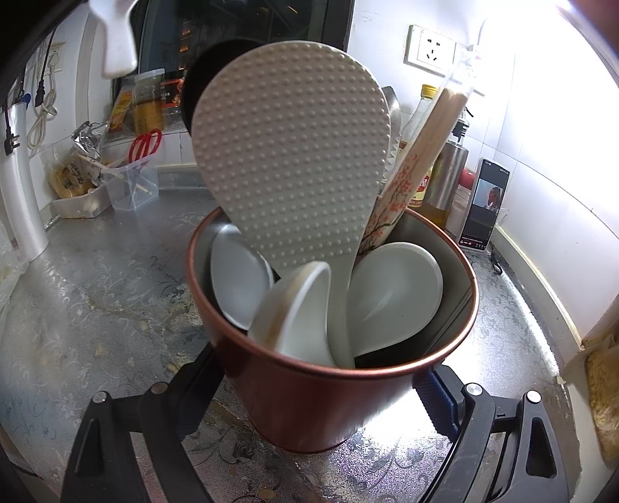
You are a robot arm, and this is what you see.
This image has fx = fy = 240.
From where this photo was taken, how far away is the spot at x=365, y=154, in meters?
0.065 m or so.
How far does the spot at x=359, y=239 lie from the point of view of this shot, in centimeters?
Roughly 8.4 cm from the viewpoint.
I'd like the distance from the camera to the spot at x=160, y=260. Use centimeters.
Depth: 26.8 cm.
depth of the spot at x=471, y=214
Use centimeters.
35.1 cm.
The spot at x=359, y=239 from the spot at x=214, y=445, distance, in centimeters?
It's about 17.0 cm.
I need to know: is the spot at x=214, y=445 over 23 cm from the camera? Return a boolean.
False
